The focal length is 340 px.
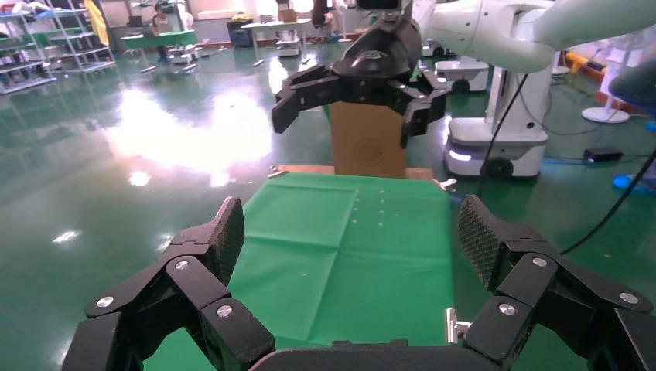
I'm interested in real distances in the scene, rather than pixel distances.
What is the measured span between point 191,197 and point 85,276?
2.594 feet

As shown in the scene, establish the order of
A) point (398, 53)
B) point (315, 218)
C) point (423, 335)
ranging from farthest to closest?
point (315, 218) > point (423, 335) > point (398, 53)

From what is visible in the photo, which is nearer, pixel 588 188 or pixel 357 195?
pixel 357 195

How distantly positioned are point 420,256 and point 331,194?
0.35 m

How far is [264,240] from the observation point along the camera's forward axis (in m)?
0.85

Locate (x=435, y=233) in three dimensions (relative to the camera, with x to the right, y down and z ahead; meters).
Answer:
(0.273, 0.112, 0.864)

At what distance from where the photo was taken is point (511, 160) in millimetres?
2183

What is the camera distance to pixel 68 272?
5.852 feet

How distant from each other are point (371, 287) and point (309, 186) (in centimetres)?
43.8

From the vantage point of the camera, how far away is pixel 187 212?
7.248 feet

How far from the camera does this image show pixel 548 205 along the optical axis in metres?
1.98

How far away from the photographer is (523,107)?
2.02 m

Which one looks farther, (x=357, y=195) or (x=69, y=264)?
(x=69, y=264)

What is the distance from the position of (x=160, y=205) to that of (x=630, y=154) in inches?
134.13

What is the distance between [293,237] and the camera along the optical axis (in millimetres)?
860

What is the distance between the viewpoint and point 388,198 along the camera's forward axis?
1.00m

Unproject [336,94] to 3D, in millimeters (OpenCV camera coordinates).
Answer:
(7, -87, 310)

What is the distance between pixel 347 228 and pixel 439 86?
2.121 ft

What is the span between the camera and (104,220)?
84.71 inches

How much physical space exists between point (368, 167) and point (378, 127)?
23.1 centimetres

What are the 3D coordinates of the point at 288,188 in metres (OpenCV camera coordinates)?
(-0.128, -0.005, 1.061)

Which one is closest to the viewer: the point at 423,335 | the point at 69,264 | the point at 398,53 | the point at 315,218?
the point at 398,53

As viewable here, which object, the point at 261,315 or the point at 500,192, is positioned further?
the point at 500,192
